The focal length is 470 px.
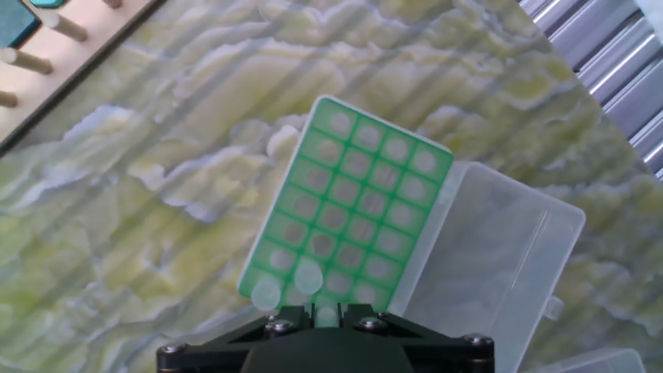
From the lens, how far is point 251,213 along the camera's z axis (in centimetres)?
31.4
